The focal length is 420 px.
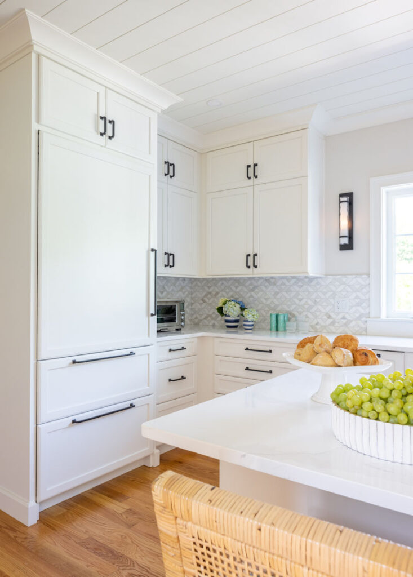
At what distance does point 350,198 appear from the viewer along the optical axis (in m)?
3.39

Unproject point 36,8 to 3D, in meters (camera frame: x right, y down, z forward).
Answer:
(-0.82, -1.34, 2.02)

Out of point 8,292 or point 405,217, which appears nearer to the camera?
point 8,292

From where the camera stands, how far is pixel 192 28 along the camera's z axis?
219 centimetres

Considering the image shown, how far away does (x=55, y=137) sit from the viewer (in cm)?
228

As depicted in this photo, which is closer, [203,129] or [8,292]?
[8,292]

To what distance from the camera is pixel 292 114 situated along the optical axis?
3.25 metres

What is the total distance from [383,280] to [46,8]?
9.16 feet

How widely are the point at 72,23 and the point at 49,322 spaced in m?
1.54

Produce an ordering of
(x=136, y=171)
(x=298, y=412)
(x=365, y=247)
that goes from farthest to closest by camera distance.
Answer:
(x=365, y=247), (x=136, y=171), (x=298, y=412)

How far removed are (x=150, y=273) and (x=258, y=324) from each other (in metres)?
1.36

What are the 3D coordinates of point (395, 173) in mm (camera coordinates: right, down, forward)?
(1434, -871, 3207)

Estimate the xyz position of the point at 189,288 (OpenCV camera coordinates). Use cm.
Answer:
(-17, 0, 431)

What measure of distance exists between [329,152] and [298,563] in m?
3.47

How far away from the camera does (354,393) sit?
0.93 m

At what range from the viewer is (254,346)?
3250 mm

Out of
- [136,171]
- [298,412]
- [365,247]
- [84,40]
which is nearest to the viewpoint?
[298,412]

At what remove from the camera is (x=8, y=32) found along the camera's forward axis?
2.19m

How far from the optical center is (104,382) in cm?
257

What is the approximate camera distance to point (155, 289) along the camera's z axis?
2.95m

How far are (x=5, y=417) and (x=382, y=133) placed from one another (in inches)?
128

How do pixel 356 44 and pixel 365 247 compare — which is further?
pixel 365 247

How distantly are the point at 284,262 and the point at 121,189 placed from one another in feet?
4.62
